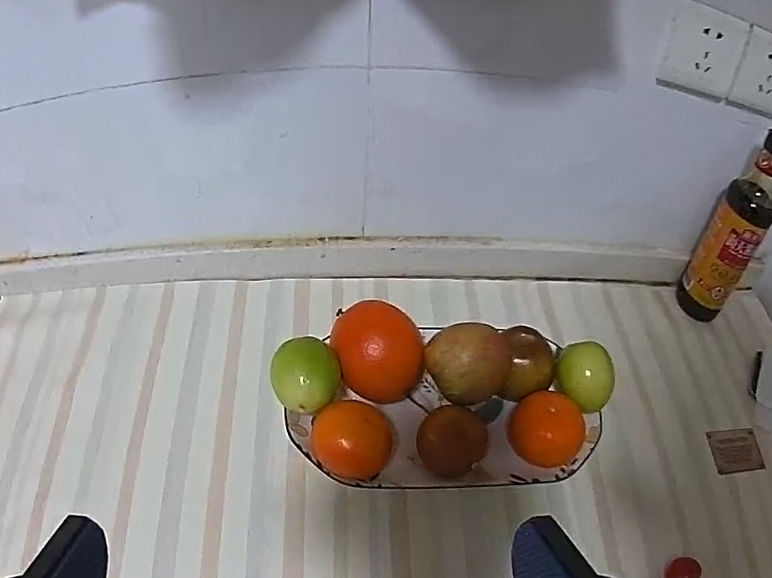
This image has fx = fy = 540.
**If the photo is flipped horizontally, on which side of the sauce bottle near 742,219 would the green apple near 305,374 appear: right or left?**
right

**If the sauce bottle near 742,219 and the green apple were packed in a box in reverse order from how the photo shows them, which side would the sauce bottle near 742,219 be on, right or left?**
left

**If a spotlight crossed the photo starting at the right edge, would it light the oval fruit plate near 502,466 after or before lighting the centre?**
before

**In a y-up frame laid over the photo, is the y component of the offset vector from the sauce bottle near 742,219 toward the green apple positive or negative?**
negative

